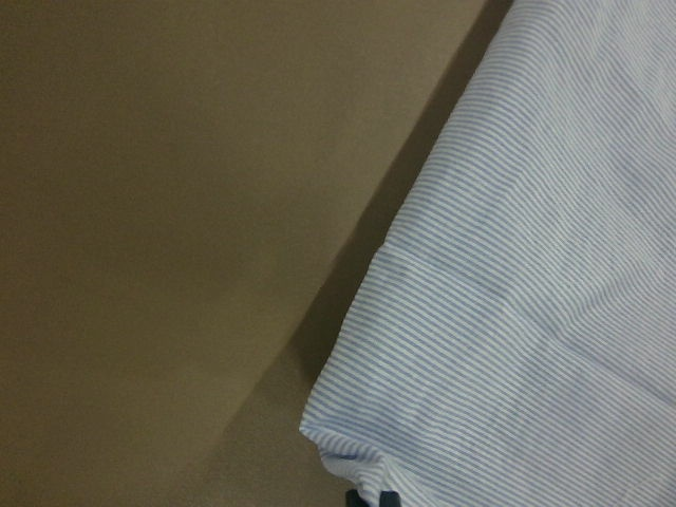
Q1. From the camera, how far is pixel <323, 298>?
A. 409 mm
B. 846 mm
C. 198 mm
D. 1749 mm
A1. C

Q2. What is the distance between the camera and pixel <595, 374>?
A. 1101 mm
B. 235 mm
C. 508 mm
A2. B

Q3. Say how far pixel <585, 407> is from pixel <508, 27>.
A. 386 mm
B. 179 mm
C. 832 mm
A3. B

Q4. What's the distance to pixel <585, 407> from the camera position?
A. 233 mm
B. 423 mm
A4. A

